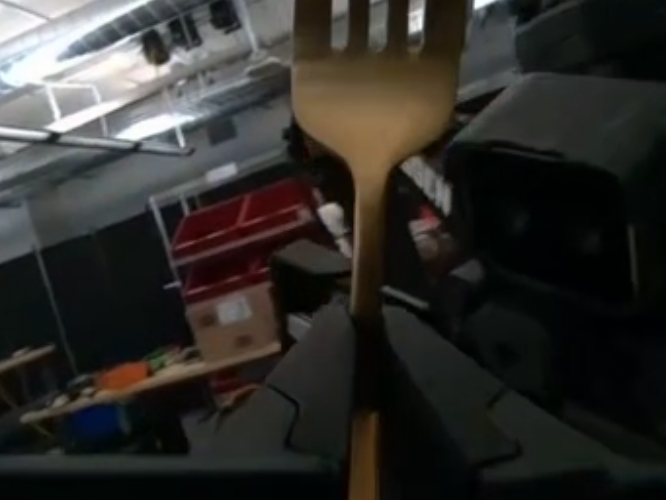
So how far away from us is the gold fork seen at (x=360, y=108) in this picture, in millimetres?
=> 101 millimetres
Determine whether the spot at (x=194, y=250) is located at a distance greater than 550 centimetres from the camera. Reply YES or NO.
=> NO
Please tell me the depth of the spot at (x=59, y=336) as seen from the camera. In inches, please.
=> 182.1 inches
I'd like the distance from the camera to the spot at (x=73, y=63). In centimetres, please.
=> 445.2 centimetres
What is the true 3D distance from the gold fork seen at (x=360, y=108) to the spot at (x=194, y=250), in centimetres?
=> 410.0 centimetres
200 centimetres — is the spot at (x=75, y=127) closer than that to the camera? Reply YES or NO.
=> NO
